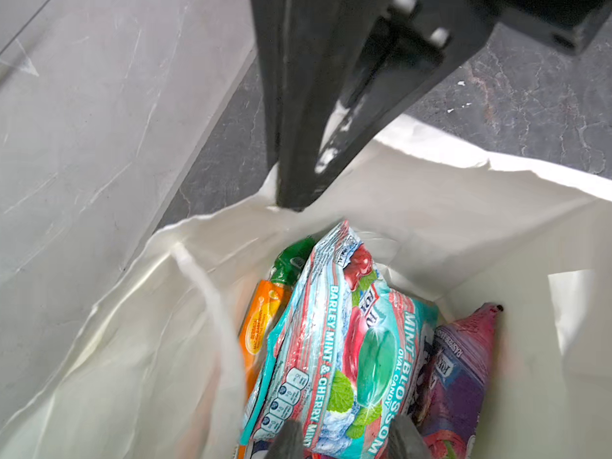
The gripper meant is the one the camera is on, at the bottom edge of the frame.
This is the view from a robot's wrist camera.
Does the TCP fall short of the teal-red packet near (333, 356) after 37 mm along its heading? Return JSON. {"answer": true}
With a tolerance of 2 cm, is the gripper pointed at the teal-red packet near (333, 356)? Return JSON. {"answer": false}
